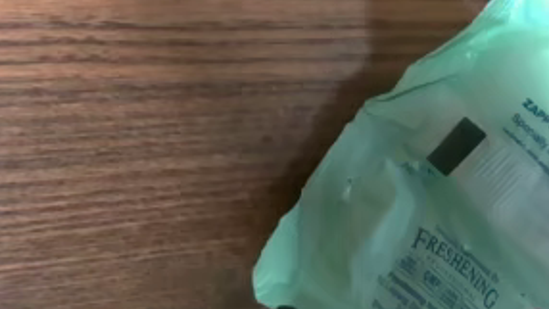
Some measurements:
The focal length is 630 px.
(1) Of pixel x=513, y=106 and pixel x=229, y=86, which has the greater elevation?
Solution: It's pixel x=513, y=106.
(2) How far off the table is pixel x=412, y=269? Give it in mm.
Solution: Its height is 17 mm.
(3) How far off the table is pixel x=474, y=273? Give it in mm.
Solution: Its height is 20 mm.
